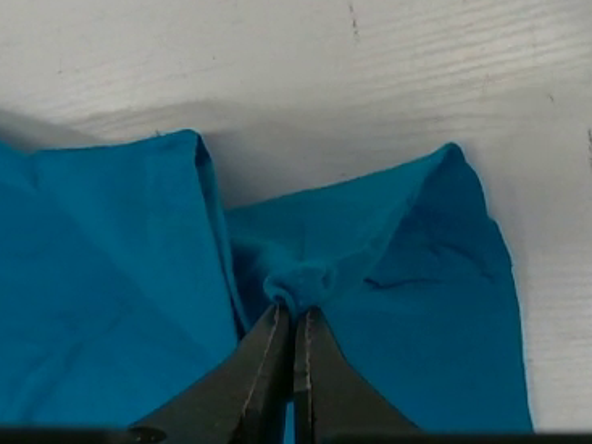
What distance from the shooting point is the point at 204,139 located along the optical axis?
0.287m

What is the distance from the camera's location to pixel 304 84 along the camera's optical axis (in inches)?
10.47

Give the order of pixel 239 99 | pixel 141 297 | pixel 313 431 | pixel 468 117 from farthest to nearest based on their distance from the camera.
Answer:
pixel 141 297 → pixel 239 99 → pixel 468 117 → pixel 313 431

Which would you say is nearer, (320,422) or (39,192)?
(320,422)

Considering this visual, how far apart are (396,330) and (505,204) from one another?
2.67 inches

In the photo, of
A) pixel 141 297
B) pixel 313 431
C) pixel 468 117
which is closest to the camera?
pixel 313 431

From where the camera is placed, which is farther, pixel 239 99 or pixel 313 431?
pixel 239 99

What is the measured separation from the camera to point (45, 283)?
323mm

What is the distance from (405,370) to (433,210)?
6.9 centimetres

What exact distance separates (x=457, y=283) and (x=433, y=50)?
0.092 meters

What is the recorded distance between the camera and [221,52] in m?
0.276

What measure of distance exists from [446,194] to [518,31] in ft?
0.216

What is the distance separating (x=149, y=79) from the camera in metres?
0.291

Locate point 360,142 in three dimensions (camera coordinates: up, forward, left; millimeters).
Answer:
(32, 262, -27)

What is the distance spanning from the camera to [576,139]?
23.3 centimetres

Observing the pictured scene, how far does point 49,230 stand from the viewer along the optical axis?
31.4 cm

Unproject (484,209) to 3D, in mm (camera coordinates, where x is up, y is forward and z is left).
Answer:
(5, 246, -74)

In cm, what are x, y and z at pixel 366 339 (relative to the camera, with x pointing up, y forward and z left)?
(-5.0, 26.3, -3.0)

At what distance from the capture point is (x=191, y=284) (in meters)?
0.276

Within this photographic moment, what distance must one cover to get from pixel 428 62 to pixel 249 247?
0.339ft

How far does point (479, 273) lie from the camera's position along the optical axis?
0.821 ft

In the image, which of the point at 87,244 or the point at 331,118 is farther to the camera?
the point at 87,244

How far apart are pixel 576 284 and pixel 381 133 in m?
0.098
